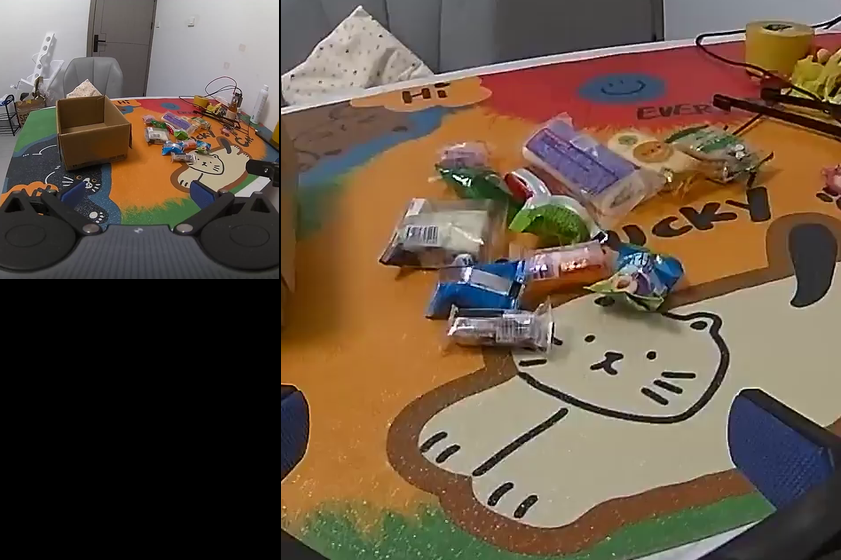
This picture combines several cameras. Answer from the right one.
Operator: Depth-wise, which is further back, pixel 372,382 or the purple-and-white packet at pixel 583,167?
Robot: purple-and-white packet at pixel 583,167
Operator: Depth-wise, which is further back, the barcode label at pixel 431,232 or pixel 651,390?
Robot: barcode label at pixel 431,232
Operator: Depth-wise, which is further back, the blue packet at pixel 481,286 or pixel 397,214?
Robot: pixel 397,214
Operator: Depth-wise, which is further back, pixel 420,202 or pixel 646,274?
Robot: pixel 420,202
Operator: From this vantage point, how far off is pixel 707,134 in centimeters? Just the number.
Robot: 54.0
Operator: Say the depth of pixel 547,193. (in centimeters) Just the number.
Robot: 49.6
